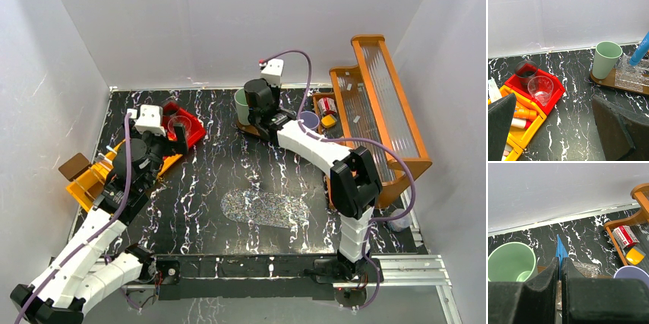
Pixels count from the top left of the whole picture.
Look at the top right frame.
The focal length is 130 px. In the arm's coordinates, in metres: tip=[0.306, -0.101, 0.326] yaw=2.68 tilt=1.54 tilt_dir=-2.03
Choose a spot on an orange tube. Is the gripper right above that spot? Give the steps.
Orange tube: at (522, 112)
Where the gripper would land: (554, 151)
Offset right in the picture ≈ -0.099 m
Offset up in the picture ≈ 0.094 m
Picture right, in the arm's axes = (cos(yaw), sin(yaw)) = (cos(2.68), sin(2.68)) = (-0.895, 0.445)
Picture up, in the arm's axes = (-sin(yaw), cos(yaw)) = (-0.445, -0.895)
Move = offset right × picture right + offset up × picture up = -0.099 × (-0.895, 0.445) + 0.094 × (-0.445, -0.895) = (0.047, -0.128) m
New position = tip + move = (0.306, -0.101) + (0.047, -0.128) = (0.353, -0.229) m
Length of the move = √(0.047² + (-0.128)²) = 0.136 m
Lined up (within 0.02 m)? 0.136 ≥ 0.02, so no
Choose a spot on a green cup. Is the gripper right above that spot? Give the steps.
Green cup: at (607, 59)
Where the gripper would land: (554, 151)
Offset right in the picture ≈ 0.168 m
Offset up in the picture ≈ 0.239 m
Picture right, in the arm's axes = (cos(yaw), sin(yaw)) = (cos(2.68), sin(2.68)) = (-0.895, 0.445)
Picture up, in the arm's axes = (-sin(yaw), cos(yaw)) = (-0.445, -0.895)
Move = offset right × picture right + offset up × picture up = 0.168 × (-0.895, 0.445) + 0.239 × (-0.445, -0.895) = (-0.257, -0.139) m
New position = tip + move = (0.306, -0.101) + (-0.257, -0.139) = (0.049, -0.240) m
Length of the move = √((-0.257)² + (-0.139)²) = 0.292 m
Lined up (within 0.02 m)? 0.292 ≥ 0.02, so no
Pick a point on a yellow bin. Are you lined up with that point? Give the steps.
Yellow bin: at (532, 126)
Where the gripper would land: (554, 151)
Offset right in the picture ≈ -0.069 m
Offset up in the picture ≈ 0.063 m
Picture right, in the arm's axes = (cos(yaw), sin(yaw)) = (cos(2.68), sin(2.68)) = (-0.895, 0.445)
Picture up, in the arm's axes = (-sin(yaw), cos(yaw)) = (-0.445, -0.895)
Move = offset right × picture right + offset up × picture up = -0.069 × (-0.895, 0.445) + 0.063 × (-0.445, -0.895) = (0.034, -0.087) m
New position = tip + move = (0.306, -0.101) + (0.034, -0.087) = (0.340, -0.188) m
Length of the move = √(0.034² + (-0.087)²) = 0.093 m
Lined up (within 0.02 m)? 0.093 ≥ 0.02, so no
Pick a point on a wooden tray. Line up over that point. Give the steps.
Wooden tray: at (607, 83)
Where the gripper would land: (554, 151)
Offset right in the picture ≈ 0.204 m
Offset up in the picture ≈ 0.235 m
Picture right, in the arm's axes = (cos(yaw), sin(yaw)) = (cos(2.68), sin(2.68)) = (-0.895, 0.445)
Picture up, in the arm's axes = (-sin(yaw), cos(yaw)) = (-0.445, -0.895)
Move = offset right × picture right + offset up × picture up = 0.204 × (-0.895, 0.445) + 0.235 × (-0.445, -0.895) = (-0.287, -0.120) m
New position = tip + move = (0.306, -0.101) + (-0.287, -0.120) = (0.019, -0.221) m
Length of the move = √((-0.287)² + (-0.120)²) = 0.311 m
Lined up before the move (within 0.02 m)? 0.311 ≥ 0.02, so no
